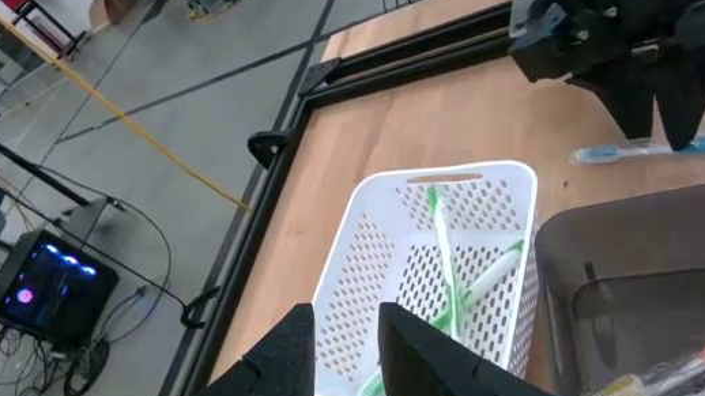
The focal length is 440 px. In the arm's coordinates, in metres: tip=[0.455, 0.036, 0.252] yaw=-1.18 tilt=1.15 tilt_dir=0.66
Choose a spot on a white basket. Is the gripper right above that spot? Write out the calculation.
White basket: pixel (384, 257)
Going straight down, the gripper lands: below the picture
Offset right in the picture ~ -0.057 m
Offset up in the picture ~ 0.203 m
Picture right, in the arm's axes = (cos(yaw), sin(yaw)) = (cos(-1.18), sin(-1.18)) = (0.381, -0.925)
Picture up, in the arm's axes = (-sin(yaw), cos(yaw)) = (0.925, 0.381)
Move = offset right * picture right + offset up * picture up = -0.057 * (0.381, -0.925) + 0.203 * (0.925, 0.381) = (0.166, 0.130) m
New position = tip + move = (0.455, 0.036) + (0.166, 0.130) = (0.621, 0.166) m
Distance to move = sqrt(0.166**2 + 0.130**2) = 0.211 m
Lined up (within 0.02 m)? 0.211 >= 0.02, so no
